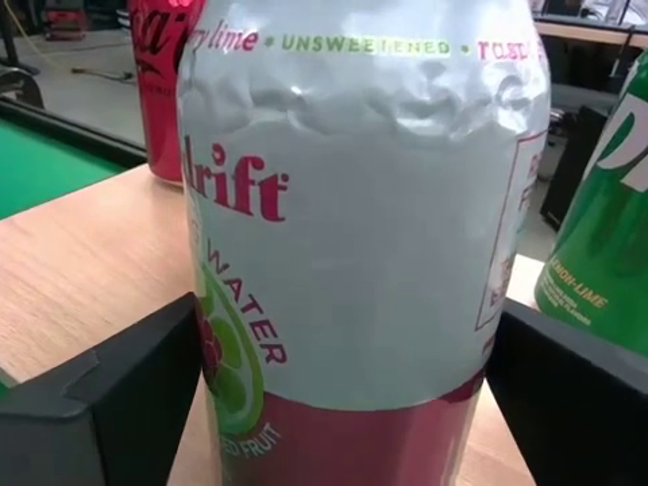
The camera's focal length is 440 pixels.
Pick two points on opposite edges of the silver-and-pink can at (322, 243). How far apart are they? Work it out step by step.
True size ≈ 5.4 cm
Edge pixels: (191, 243), (516, 243)
Size in the image = 516 - 191 = 325 px
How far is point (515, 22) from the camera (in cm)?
6.1
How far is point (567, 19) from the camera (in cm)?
219.7
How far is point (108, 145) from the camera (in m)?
0.395
